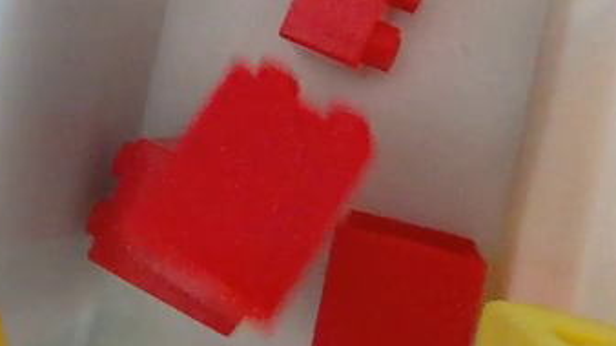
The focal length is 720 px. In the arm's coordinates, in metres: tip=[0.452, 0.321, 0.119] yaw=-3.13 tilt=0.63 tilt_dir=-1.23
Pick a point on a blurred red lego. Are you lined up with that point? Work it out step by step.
Blurred red lego: at (243, 190)
Going straight down, the gripper lands at: (303, 276)
Offset right in the picture ≈ -0.012 m
Offset up in the picture ≈ 0.017 m
Picture right, in the arm's axes = (cos(yaw), sin(yaw)) = (cos(-3.13), sin(-3.13)) = (-1.000, -0.012)
Picture up, in the arm's axes = (-sin(yaw), cos(yaw)) = (0.012, -1.000)
Move = offset right × picture right + offset up × picture up = -0.012 × (-1.000, -0.012) + 0.017 × (0.012, -1.000) = (0.012, -0.017) m
New position = tip + move = (0.452, 0.321) + (0.012, -0.017) = (0.464, 0.304) m
Distance to move = √(0.012² + (-0.017)²) = 0.021 m
Lined up (within 0.02 m)? 0.021 ≥ 0.02, so no
